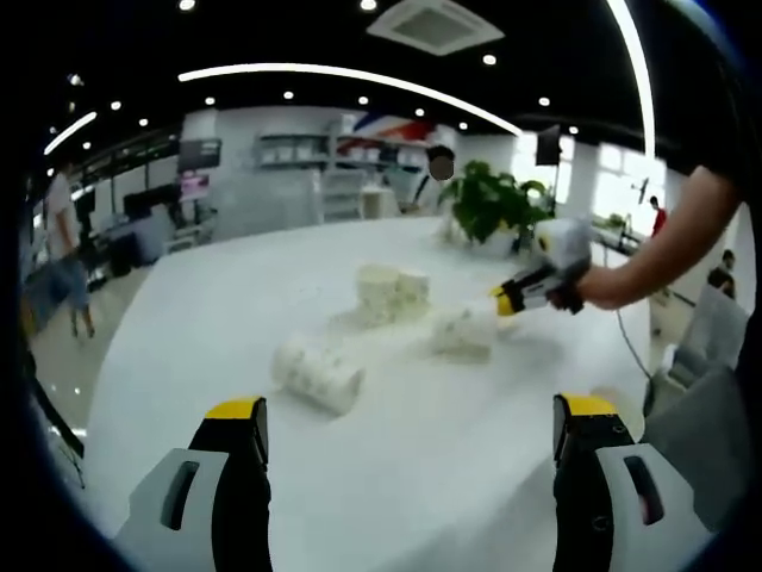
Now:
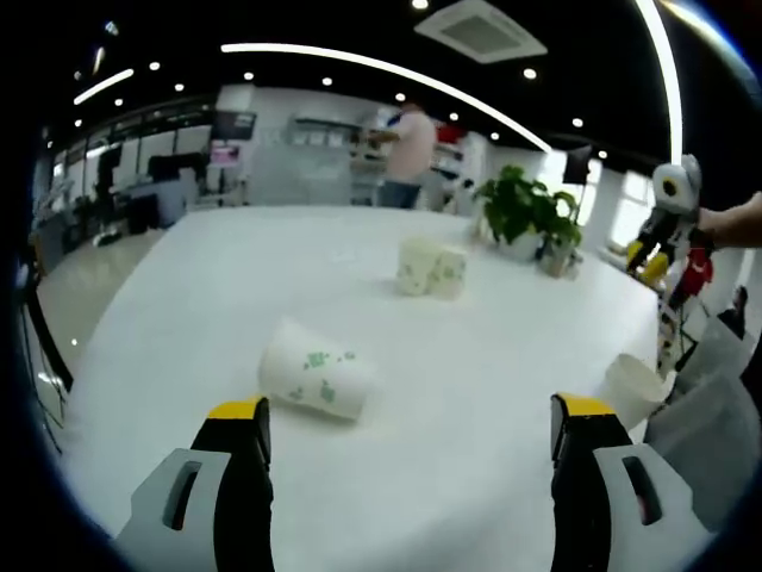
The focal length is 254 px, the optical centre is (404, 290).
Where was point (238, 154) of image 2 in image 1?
[208, 182]
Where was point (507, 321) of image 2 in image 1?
hidden
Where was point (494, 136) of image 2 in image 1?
[463, 126]
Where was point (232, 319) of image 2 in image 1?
[207, 377]
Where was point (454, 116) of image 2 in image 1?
[420, 111]
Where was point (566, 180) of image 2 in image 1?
[539, 162]
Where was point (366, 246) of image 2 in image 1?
[332, 271]
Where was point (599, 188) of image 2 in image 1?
[574, 164]
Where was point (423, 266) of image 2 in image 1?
[381, 296]
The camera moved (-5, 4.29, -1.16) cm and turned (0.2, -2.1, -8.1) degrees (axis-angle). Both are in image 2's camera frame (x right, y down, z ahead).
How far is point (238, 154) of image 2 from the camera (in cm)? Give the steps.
In image 1: (208, 182)
Lens distortion: too large to triangulate
Depth ≈ 208.3 cm
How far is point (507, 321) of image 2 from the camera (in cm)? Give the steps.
In image 1: hidden, so can't triangulate
Depth ≈ 40.5 cm
